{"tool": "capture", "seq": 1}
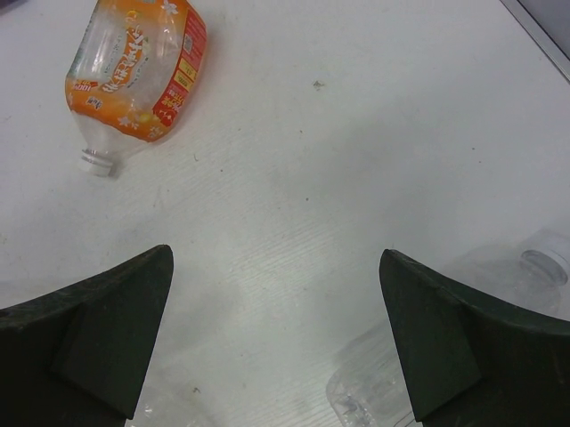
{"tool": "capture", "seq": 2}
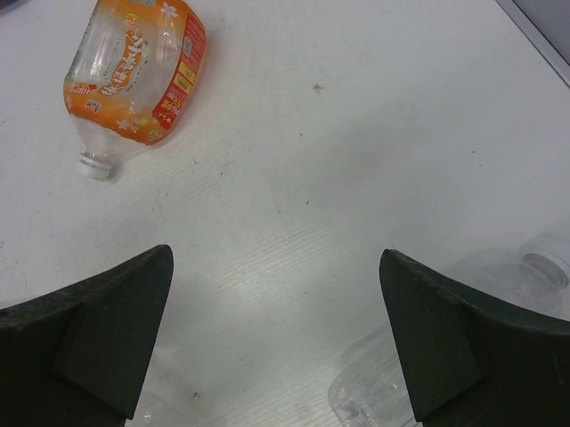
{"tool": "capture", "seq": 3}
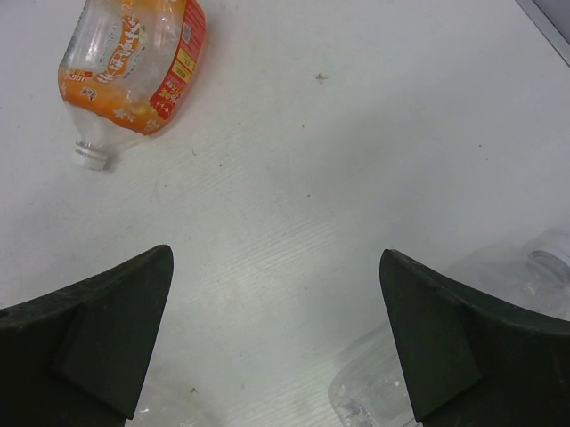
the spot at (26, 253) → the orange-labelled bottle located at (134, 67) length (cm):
23.3
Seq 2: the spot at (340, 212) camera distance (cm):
31.8
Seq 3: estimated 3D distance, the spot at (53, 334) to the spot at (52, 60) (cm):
45.5
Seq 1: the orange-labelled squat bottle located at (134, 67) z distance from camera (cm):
33.6
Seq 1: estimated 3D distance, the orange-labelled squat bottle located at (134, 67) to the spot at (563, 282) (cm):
40.5
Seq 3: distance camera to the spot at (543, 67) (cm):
29.3
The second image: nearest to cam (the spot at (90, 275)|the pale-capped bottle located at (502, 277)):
pale-capped bottle located at (502, 277)
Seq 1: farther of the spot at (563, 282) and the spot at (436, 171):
spot at (436, 171)
